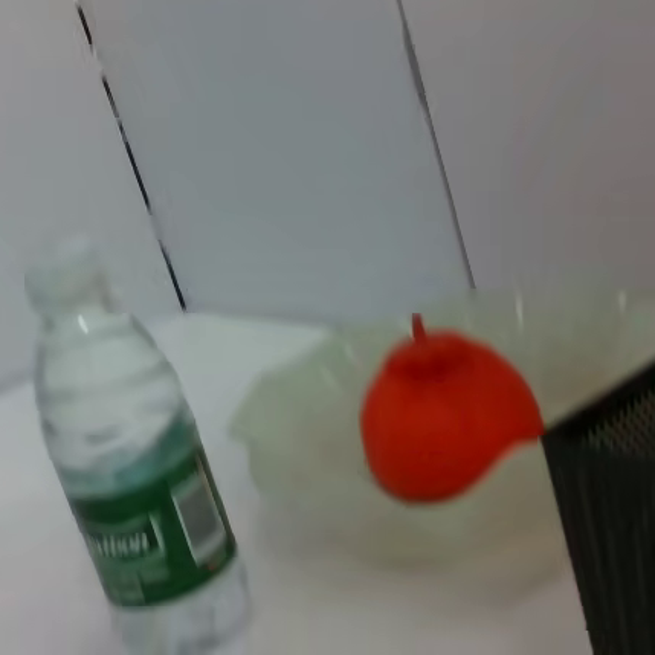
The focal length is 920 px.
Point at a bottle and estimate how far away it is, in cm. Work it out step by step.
Pixel: (136, 487)
Opposite edges: (60, 479), (196, 427)
Apparent span = sqrt((196 - 60)^2 + (479 - 427)^2) = 146 px
Real span: about 5.9 cm
Depth = focal length * real span / apparent span = 920 * 5.9 / 146 = 37.2 cm
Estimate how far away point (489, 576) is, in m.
0.373
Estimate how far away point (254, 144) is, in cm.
73.9
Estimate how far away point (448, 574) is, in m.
0.381
